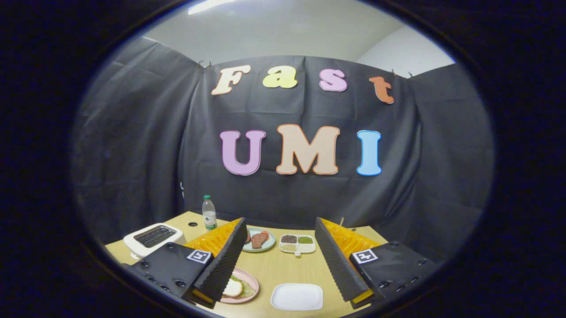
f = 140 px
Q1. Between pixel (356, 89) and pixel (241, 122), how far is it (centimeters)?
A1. Somewhere around 79.4 cm.

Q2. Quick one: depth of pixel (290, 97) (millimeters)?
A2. 822 mm.

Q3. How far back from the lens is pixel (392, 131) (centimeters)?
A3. Estimated at 72.6 cm.

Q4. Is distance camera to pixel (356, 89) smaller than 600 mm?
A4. no

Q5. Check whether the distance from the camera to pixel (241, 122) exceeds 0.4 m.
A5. yes

